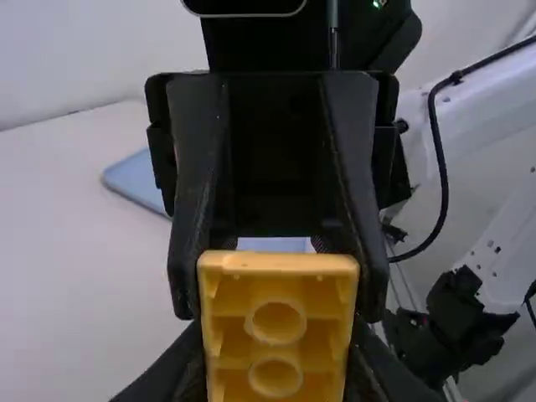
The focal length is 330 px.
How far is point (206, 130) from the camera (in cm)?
8.9
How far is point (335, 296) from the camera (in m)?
0.066
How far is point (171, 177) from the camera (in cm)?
14.3
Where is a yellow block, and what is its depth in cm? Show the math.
Position in the image: (278, 294)
Opposite edges: (202, 326), (352, 326)
Size in pixels = 352 - 202 = 150 px
Real size ≈ 3.1 cm
Distance = focal length × real size / size in pixels = 330 × 3.1 / 150 = 6.8 cm
